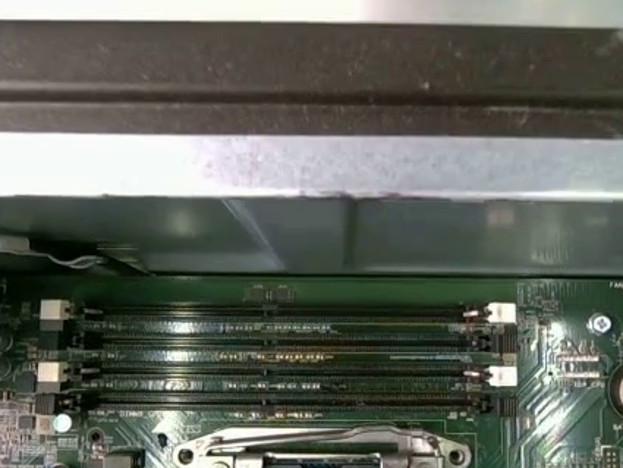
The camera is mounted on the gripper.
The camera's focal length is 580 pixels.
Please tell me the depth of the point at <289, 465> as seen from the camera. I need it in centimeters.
19.3 centimeters
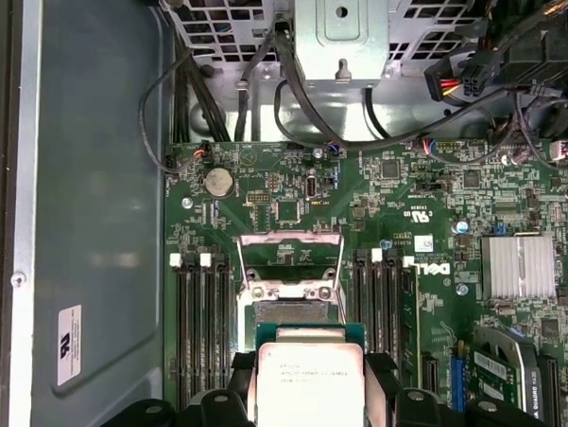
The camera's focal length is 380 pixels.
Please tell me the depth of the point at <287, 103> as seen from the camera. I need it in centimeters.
28.9 centimeters
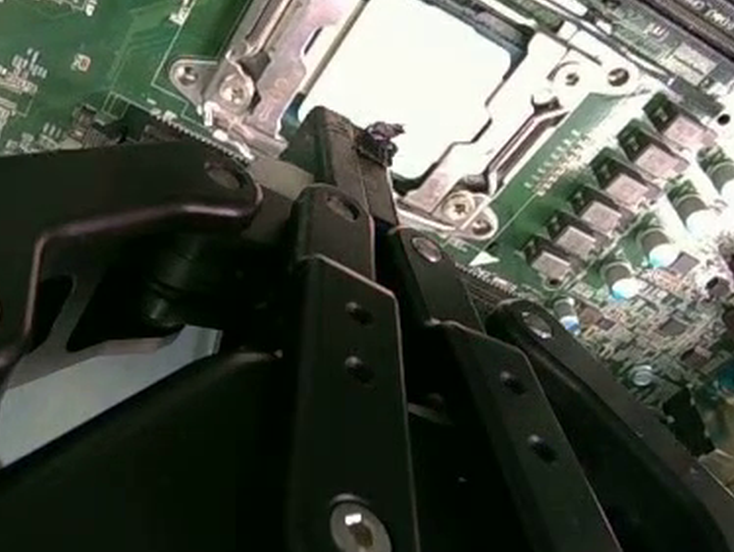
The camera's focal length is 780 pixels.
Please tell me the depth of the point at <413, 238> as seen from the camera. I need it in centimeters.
13.0 centimeters
